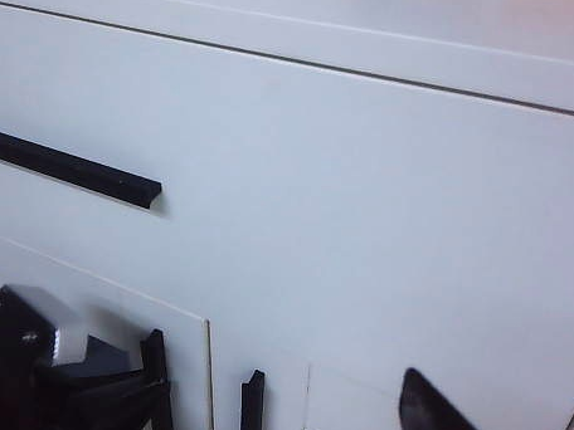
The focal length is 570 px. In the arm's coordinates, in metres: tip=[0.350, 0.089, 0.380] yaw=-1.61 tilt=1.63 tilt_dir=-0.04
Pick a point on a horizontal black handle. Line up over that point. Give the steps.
Horizontal black handle: pixel (137, 190)
Where the gripper would land: (175, 387)
Offset right in the picture ≈ -0.046 m
Offset up in the picture ≈ 0.201 m
Picture right, in the arm's axes = (cos(yaw), sin(yaw)) = (cos(-1.61), sin(-1.61)) = (-0.039, -0.999)
Picture up, in the arm's axes = (-sin(yaw), cos(yaw)) = (0.999, -0.039)
Move = offset right * picture right + offset up * picture up = -0.046 * (-0.039, -0.999) + 0.201 * (0.999, -0.039) = (0.203, 0.038) m
Target = tip + move = (0.350, 0.089) + (0.203, 0.038) = (0.553, 0.127) m
Distance to move = sqrt(0.203^2 + 0.038^2) = 0.207 m
Lined up before moving (within 0.02 m)? 0.207 >= 0.02, so no
